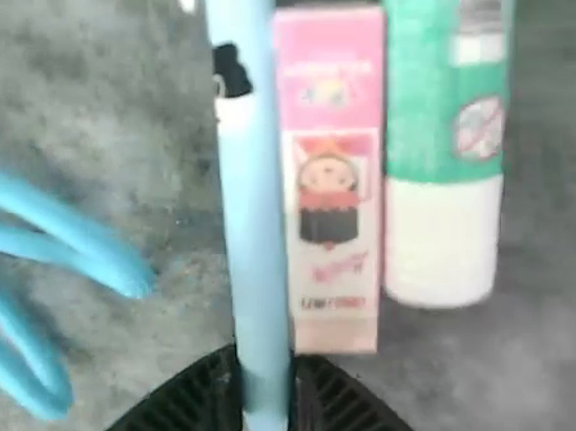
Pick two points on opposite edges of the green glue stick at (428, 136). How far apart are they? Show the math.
Actual size ≈ 2.0 cm
Edges: (386, 136), (504, 136)
Size in pixels = 504 − 386 = 118 px
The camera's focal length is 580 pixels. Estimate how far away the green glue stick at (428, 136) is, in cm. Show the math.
Depth = focal length × actual size / size in pixels = 580 × 2.0 / 118 = 9.8 cm
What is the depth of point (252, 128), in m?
0.10
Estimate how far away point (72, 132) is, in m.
0.11
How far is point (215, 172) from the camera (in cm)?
11.3
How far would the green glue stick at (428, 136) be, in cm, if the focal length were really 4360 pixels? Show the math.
Depth = focal length × actual size / size in pixels = 4360 × 2.0 / 118 = 73.9 cm
